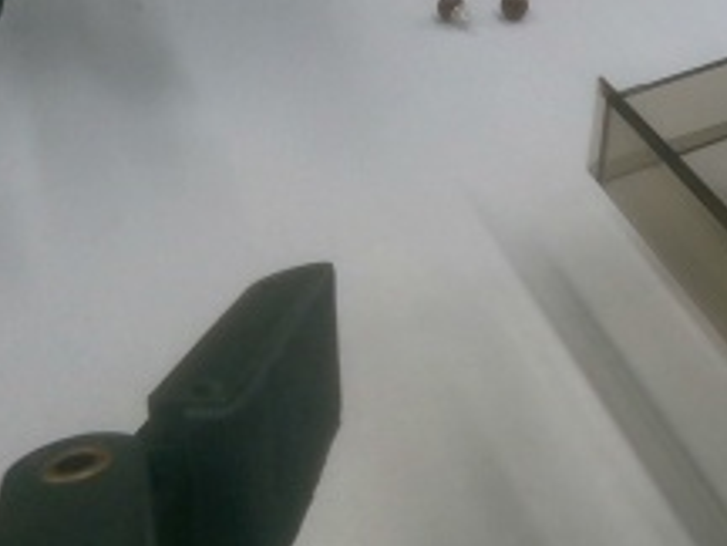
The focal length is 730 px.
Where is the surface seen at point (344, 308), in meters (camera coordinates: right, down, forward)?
(-0.004, 0.010, 0.207)

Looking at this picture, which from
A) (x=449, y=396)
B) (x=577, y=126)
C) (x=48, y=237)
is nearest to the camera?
(x=449, y=396)

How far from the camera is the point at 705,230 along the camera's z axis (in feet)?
0.472

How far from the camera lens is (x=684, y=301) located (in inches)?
7.85

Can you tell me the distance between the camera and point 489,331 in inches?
7.81

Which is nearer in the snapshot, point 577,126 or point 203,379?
point 203,379

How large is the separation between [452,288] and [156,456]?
5.74 inches

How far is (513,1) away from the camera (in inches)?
11.58

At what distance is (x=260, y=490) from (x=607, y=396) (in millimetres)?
134

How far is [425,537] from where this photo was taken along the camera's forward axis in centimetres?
16.4

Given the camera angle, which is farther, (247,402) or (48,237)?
(48,237)

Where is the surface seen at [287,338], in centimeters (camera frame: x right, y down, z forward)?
(-0.8, 0.7, 8.0)

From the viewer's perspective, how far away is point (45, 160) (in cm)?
25.4

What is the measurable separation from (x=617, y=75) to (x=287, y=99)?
125 mm

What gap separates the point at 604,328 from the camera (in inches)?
7.71

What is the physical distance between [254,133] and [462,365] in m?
0.116

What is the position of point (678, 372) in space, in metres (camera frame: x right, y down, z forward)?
(0.084, 0.027, 0.185)

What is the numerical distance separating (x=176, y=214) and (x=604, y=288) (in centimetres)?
13.1

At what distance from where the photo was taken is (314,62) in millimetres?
284

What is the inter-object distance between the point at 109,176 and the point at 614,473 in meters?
0.177

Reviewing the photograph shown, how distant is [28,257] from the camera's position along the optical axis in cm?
22.6

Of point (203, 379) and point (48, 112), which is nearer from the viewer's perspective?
point (203, 379)

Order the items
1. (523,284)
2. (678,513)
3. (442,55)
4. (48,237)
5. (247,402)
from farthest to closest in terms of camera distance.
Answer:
(442,55)
(48,237)
(523,284)
(678,513)
(247,402)
